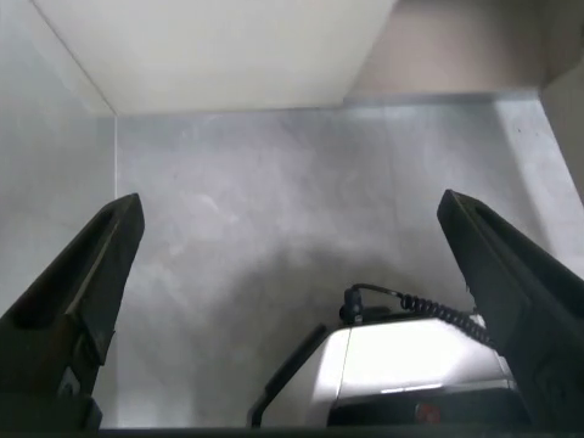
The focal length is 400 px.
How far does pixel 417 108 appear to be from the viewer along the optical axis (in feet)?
2.808

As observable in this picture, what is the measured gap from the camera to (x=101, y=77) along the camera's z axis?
1.722 ft

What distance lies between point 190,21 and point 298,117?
0.399 meters

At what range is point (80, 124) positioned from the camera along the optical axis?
1.938 feet

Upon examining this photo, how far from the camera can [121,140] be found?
757mm

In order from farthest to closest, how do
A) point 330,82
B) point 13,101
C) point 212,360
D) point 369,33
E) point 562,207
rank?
point 562,207 → point 212,360 → point 330,82 → point 369,33 → point 13,101

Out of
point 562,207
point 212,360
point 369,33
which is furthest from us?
point 562,207

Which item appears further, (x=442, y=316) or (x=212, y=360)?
(x=212, y=360)

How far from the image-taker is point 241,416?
711 mm

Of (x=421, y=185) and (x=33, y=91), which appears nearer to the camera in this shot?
(x=33, y=91)

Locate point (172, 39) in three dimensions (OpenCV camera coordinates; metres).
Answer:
(-0.143, -0.213, 0.464)

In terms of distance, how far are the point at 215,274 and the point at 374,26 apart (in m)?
0.493

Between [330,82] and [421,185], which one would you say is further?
[421,185]

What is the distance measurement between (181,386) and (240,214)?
0.338 metres

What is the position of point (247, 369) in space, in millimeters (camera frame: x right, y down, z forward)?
(-83, 280, 731)

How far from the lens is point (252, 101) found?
0.649 meters

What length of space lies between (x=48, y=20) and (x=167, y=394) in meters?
0.616

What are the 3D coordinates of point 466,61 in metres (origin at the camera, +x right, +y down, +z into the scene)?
(0.317, -0.287, 0.747)

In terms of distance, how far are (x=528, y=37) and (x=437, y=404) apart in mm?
674

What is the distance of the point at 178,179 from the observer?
2.505 feet

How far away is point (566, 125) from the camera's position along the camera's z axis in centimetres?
72.7

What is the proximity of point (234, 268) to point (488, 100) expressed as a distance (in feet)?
2.083

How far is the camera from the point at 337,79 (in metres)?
0.611
